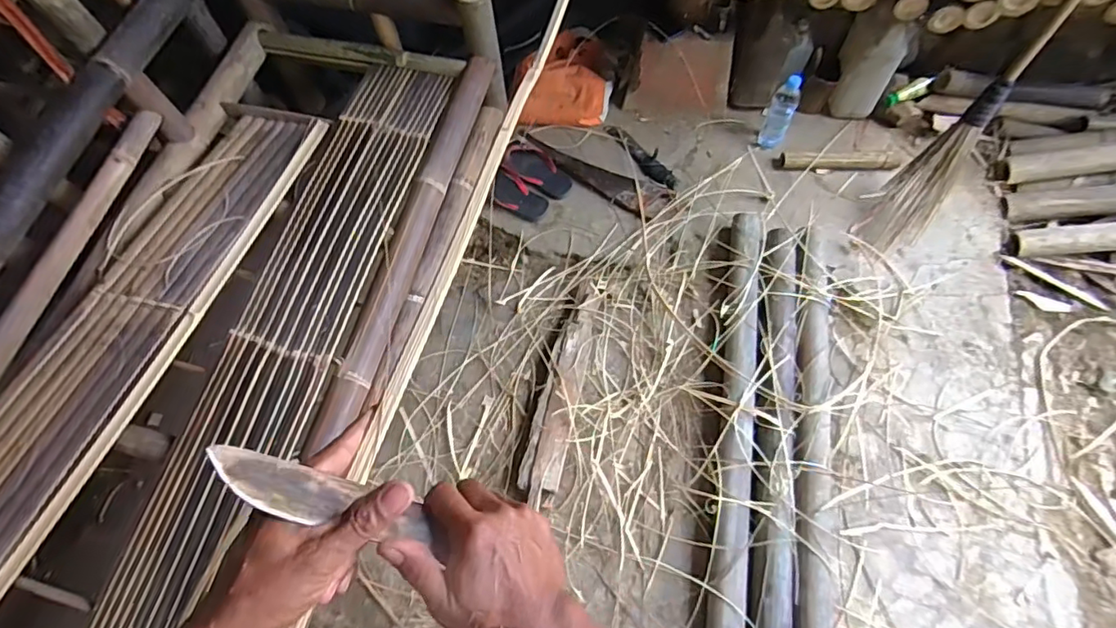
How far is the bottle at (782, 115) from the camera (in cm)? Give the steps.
Opposite edges: (796, 72), (764, 149)
True size ≈ 21.9 cm
Size in the image = sqrt((796 - 764)^2 + (149 - 72)^2) = 83 px
Focal length ≈ 570 px
Distance from the camera = focal length * true size / size in the image = 570 * 21.9 / 83 = 150.4 cm
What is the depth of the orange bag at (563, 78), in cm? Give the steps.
Opposite edges: (514, 84), (612, 84)
True size ≈ 28.1 cm
Size in the image = 612 - 514 = 98 px
Distance from the camera = focal length * true size / size in the image = 570 * 28.1 / 98 = 163.4 cm
